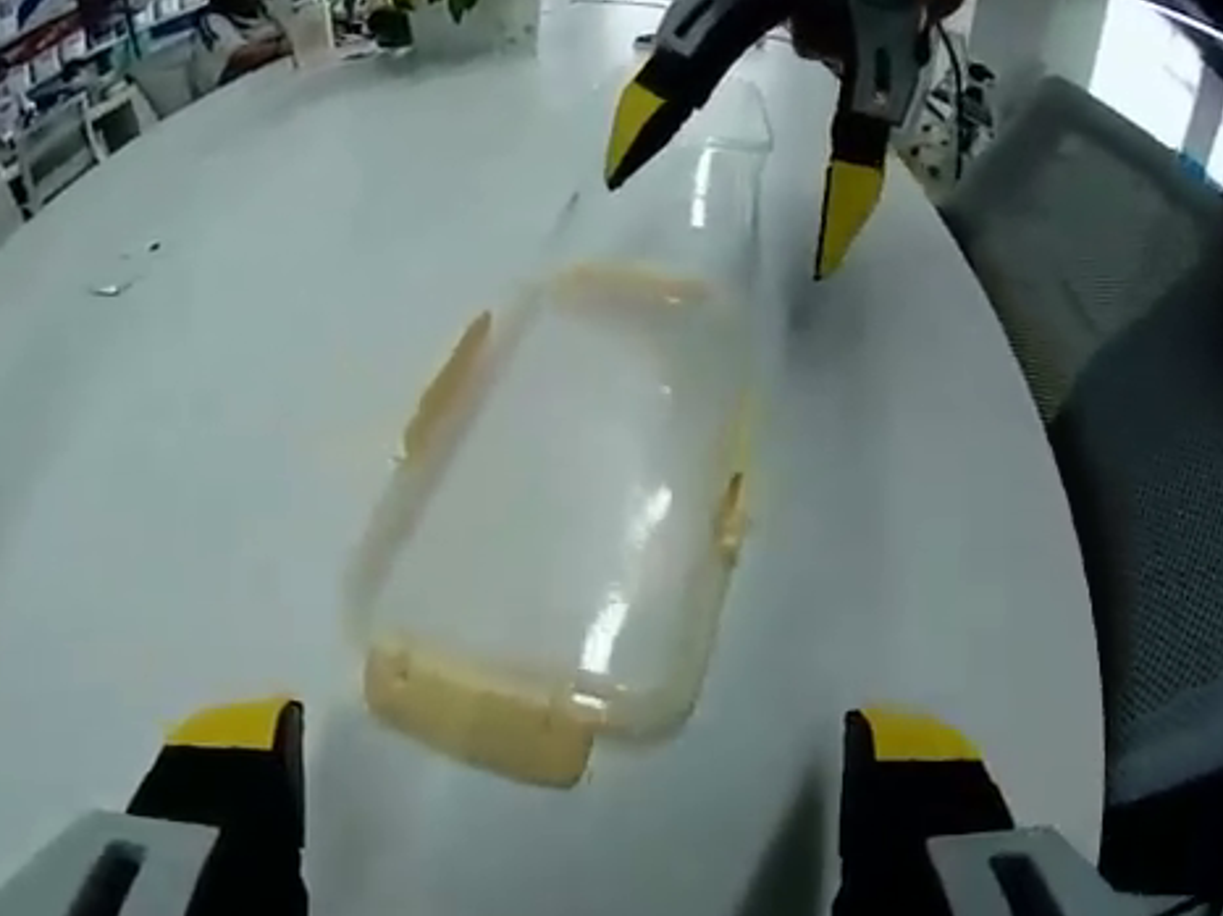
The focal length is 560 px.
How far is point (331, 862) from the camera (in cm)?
11.0
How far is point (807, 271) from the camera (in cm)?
27.5
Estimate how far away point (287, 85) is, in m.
0.661
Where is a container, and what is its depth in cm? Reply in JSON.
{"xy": [544, 560], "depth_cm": 17.0}
